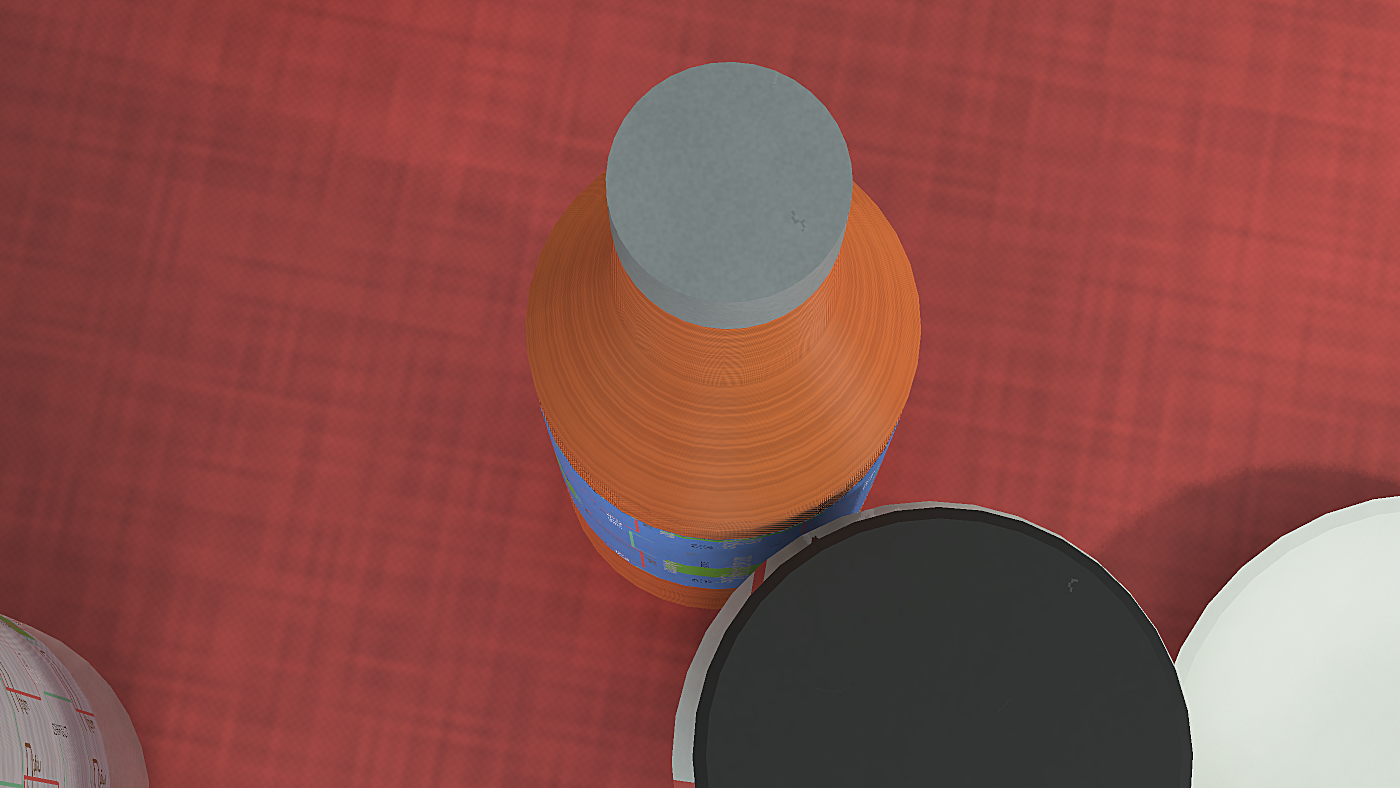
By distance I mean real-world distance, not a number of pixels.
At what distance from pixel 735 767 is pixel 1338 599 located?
176 mm

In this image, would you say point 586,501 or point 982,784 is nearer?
point 982,784

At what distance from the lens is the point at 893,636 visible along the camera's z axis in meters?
0.455

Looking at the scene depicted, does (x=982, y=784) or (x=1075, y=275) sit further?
(x=1075, y=275)

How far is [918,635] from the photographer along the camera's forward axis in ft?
1.494

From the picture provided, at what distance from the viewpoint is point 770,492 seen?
448 mm

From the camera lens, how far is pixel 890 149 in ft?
1.989

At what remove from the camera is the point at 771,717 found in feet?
1.487

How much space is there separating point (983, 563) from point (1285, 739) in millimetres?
149

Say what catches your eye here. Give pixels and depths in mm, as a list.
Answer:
- bottle (720, 333): 388 mm

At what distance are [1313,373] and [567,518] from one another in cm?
15.0

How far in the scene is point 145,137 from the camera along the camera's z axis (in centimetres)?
60.6

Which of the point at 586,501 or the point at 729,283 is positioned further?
the point at 586,501

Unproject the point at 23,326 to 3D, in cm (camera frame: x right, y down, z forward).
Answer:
(-13.4, -1.3, 60.0)

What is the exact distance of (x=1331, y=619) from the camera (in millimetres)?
584

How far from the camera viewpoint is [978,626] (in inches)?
17.94

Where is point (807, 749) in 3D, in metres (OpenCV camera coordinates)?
(0.016, 0.053, 0.453)
